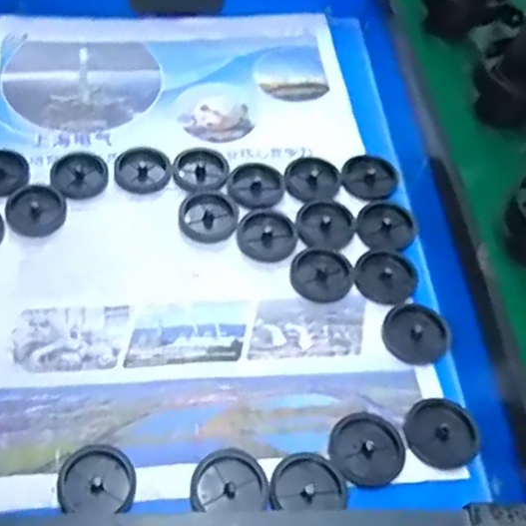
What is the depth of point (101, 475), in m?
0.465
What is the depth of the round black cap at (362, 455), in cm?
48.9
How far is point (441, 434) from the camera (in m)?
0.493
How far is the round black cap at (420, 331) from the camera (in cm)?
54.6
